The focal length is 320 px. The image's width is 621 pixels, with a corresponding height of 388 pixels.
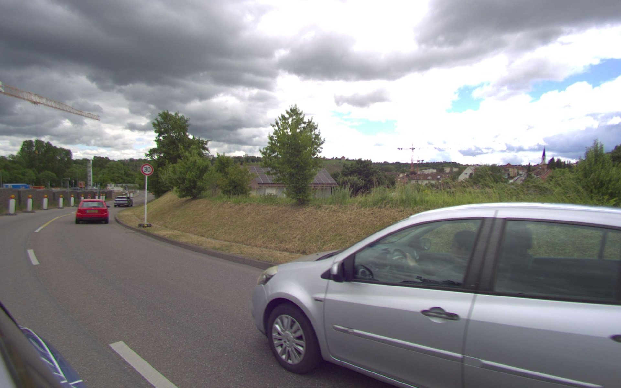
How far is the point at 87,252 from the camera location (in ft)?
30.0

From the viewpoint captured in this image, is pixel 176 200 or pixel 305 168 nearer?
pixel 305 168

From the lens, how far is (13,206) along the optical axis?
2472 cm

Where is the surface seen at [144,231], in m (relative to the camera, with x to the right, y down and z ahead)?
(-6.96, 1.61, 13.96)

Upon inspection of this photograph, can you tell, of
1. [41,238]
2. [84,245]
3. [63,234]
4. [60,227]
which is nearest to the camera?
[84,245]

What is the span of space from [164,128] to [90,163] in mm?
35406

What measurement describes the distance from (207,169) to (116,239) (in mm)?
9399

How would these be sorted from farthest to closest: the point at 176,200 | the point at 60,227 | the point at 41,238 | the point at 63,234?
the point at 176,200 > the point at 60,227 > the point at 63,234 > the point at 41,238

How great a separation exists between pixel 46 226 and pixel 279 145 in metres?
12.9

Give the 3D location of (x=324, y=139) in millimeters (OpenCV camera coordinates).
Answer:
(867, -2354, 14730)

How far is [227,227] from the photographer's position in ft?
40.6

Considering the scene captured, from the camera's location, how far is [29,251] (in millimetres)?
9182

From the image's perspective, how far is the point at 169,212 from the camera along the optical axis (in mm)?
19641

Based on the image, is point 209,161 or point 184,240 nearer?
point 184,240

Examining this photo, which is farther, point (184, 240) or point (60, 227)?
point (60, 227)

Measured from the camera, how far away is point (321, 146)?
14.8m

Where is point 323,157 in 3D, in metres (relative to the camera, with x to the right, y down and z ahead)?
(0.81, -1.52, 14.45)

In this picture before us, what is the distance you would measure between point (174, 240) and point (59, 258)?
3437 mm

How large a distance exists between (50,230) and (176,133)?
1390 inches

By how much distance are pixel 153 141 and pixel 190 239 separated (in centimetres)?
4331

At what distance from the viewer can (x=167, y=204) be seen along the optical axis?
2239cm

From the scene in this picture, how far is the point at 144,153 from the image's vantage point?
48.7 m

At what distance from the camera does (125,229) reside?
53.5ft
